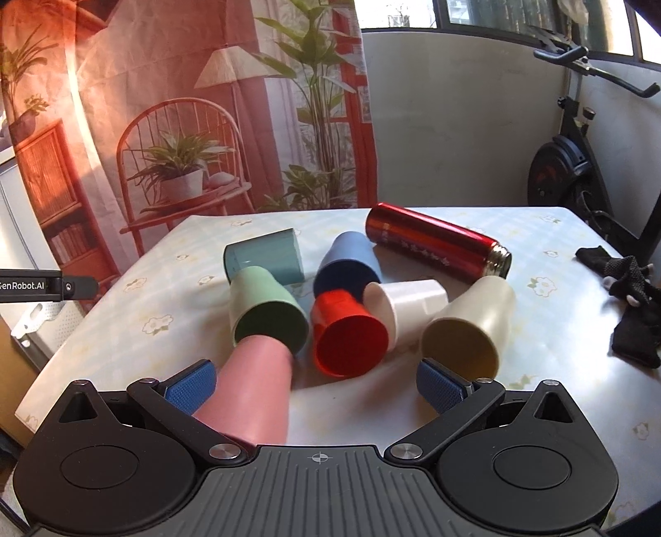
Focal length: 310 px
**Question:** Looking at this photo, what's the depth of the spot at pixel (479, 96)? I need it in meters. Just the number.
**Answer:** 1.019

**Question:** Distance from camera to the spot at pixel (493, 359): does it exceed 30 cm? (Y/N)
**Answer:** N

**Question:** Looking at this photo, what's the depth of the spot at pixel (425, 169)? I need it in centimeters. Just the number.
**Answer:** 128.3

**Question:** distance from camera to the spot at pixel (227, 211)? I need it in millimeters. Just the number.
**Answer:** 937

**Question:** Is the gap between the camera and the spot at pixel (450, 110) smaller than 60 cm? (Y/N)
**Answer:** N

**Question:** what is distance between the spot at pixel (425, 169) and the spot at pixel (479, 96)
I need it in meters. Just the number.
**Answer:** 0.447

